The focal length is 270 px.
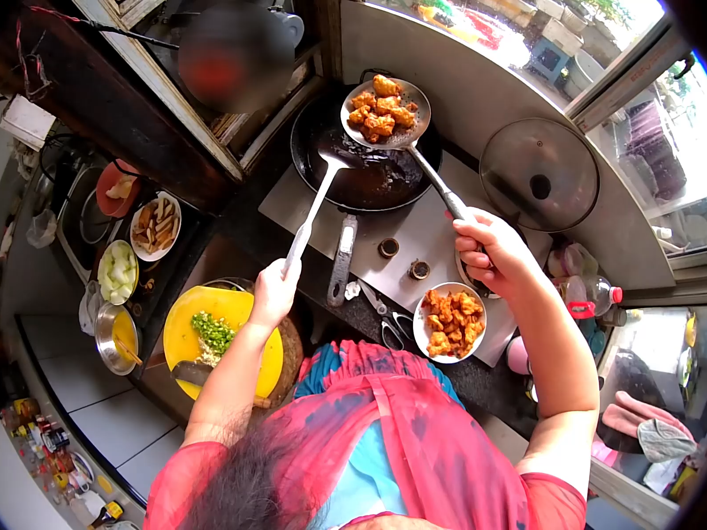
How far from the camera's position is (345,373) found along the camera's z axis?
1.407ft

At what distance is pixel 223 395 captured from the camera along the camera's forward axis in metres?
0.328

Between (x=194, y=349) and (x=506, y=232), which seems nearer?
(x=506, y=232)

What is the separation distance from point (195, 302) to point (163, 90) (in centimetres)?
53.1

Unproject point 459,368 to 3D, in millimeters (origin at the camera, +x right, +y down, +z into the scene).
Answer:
(278, 265, 635)

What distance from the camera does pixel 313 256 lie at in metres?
1.006

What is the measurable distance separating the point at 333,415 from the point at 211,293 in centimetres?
52.7

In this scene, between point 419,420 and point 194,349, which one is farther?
point 194,349

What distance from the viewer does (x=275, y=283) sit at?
39.1 cm

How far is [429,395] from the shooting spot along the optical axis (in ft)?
0.958

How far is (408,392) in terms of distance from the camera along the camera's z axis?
0.301 meters

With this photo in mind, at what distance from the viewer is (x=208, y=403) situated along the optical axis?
321 millimetres

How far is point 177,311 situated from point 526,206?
1.052 m

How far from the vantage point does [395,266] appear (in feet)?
2.230

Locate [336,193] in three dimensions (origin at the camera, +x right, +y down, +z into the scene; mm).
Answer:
(-36, -156, 581)

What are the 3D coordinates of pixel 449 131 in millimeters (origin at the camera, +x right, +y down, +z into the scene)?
(259, -353, 629)

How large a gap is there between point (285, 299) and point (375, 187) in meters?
0.332

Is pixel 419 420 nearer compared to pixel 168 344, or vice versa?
pixel 419 420

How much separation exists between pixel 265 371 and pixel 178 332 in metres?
0.271

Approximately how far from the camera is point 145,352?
0.610m

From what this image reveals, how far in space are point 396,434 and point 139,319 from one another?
2.379 ft
